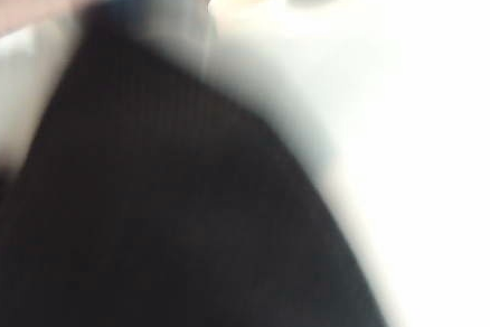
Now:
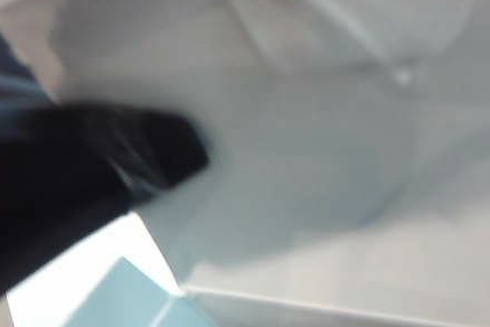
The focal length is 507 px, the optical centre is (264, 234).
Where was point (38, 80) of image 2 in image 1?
out of view
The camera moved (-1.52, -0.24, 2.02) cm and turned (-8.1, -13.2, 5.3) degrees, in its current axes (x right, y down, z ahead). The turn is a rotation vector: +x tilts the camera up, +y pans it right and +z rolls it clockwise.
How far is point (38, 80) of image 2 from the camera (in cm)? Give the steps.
In image 1: out of view, so can't triangulate
Estimated depth ≈ 8.4 cm
